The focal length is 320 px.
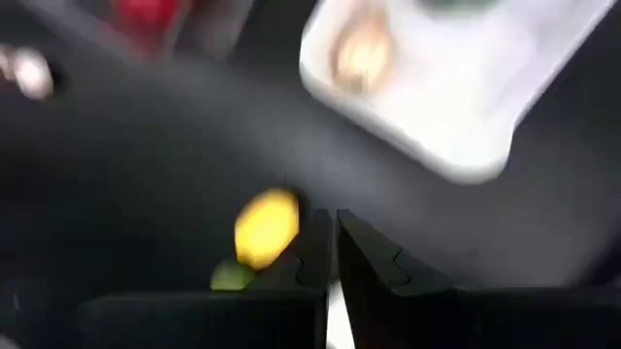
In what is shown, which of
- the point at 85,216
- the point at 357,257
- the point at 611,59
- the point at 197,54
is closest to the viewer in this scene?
the point at 357,257

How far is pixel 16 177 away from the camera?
0.412m

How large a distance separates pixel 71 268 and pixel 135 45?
31.1 cm

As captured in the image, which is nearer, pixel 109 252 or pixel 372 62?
pixel 372 62

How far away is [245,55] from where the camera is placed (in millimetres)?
289

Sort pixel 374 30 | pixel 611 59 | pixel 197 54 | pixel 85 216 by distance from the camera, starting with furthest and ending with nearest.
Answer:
pixel 85 216, pixel 197 54, pixel 611 59, pixel 374 30

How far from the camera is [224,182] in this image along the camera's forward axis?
32.3 cm

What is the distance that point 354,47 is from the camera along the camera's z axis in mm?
196

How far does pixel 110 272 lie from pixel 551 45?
1.639 feet

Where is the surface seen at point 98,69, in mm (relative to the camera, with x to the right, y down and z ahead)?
(-228, -113, 339)

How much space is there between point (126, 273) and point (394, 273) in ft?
1.384

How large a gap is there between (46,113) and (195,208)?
0.224 m

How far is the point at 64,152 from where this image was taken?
378mm

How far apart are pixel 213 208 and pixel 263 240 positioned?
0.281ft

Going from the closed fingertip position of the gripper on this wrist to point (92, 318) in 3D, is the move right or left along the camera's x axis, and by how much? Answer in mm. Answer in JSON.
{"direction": "left", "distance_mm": 34}

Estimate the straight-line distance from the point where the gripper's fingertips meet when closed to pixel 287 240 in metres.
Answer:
0.173

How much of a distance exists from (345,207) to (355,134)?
68 mm

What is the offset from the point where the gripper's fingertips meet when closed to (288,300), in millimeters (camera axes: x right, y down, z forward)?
(-13, -4, -74)

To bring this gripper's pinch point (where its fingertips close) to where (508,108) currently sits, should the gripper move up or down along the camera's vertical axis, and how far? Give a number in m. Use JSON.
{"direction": "up", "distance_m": 0.059}

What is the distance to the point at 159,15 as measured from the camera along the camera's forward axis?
25.7cm

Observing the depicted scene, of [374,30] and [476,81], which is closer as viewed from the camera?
[374,30]

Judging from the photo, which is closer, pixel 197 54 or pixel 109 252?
pixel 197 54

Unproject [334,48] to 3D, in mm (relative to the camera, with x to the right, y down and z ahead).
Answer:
(16, -77, 194)

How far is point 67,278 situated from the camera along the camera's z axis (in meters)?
0.426

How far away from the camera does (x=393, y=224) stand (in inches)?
11.16

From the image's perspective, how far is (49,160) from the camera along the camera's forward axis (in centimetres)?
38.8

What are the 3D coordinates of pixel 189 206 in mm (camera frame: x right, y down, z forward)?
(-129, 35, 342)
